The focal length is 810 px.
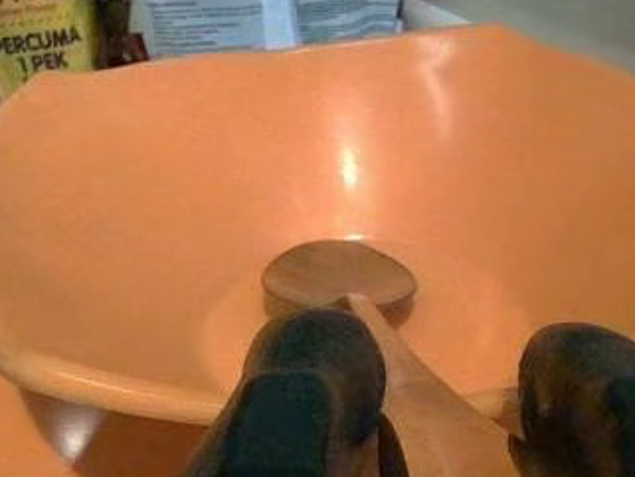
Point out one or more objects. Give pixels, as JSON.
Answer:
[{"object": "orange bowl", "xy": [535, 196]}, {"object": "wooden spoon", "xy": [376, 319]}]

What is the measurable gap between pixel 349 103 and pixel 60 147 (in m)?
0.090

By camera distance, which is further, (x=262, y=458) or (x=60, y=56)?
(x=60, y=56)

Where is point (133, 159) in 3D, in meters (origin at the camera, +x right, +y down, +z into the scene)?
(-0.052, -0.022, 0.236)

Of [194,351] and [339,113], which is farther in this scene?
[339,113]

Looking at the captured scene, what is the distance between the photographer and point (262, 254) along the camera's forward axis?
242 millimetres

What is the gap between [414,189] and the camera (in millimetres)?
250

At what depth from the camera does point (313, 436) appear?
2.77 inches

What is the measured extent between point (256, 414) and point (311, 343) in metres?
0.019

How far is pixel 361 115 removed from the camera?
0.261 metres

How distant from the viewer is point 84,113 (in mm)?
234

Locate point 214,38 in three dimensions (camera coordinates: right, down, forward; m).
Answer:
(-0.048, -0.094, 0.390)

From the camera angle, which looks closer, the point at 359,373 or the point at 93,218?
the point at 359,373

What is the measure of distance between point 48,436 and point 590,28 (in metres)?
0.247

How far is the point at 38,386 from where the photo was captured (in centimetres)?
12.1

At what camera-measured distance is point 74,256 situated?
19.9 centimetres

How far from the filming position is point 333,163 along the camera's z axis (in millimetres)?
257

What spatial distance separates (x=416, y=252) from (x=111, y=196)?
3.47 inches
